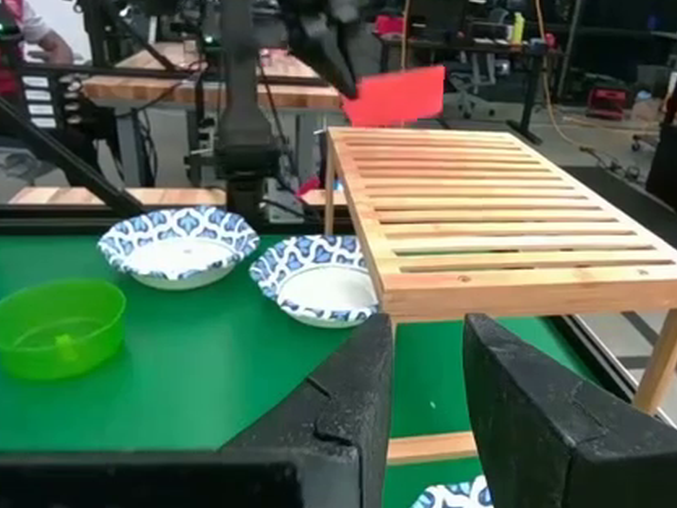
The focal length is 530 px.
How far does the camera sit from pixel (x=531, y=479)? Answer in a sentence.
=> Its depth is about 7.0cm.
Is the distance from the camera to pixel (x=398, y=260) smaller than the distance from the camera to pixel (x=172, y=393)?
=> Yes.
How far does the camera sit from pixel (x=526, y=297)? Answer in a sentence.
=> The depth is 33.2cm.
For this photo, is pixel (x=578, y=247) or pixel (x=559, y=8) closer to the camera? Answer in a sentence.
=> Pixel (x=578, y=247) sits closer.
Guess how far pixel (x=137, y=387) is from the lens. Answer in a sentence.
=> The camera is 46.6cm from pixel (x=137, y=387).
